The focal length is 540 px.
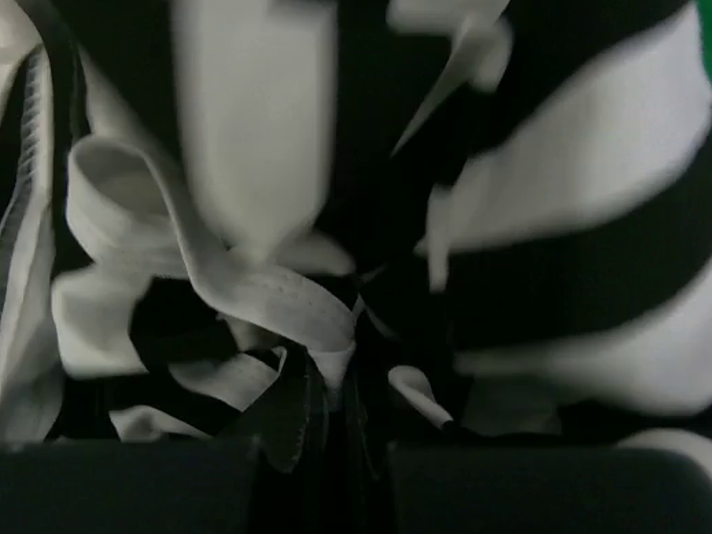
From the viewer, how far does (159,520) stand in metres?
0.030

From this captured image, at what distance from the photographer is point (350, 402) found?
0.096 meters

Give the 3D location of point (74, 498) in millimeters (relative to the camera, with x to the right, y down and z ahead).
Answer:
(-17, 14, 31)

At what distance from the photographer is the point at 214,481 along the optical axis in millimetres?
32

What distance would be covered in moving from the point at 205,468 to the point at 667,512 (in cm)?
2.7

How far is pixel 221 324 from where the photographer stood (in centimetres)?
12.8

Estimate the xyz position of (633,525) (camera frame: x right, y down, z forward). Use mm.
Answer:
(16, 15, 31)

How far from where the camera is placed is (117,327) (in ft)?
0.431

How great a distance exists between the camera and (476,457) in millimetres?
33

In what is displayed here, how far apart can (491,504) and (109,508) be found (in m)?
0.022

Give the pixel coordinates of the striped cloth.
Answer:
[309, 150]

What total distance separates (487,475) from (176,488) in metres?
0.019

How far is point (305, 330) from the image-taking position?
4.63 inches

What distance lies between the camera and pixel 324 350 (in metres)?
0.118
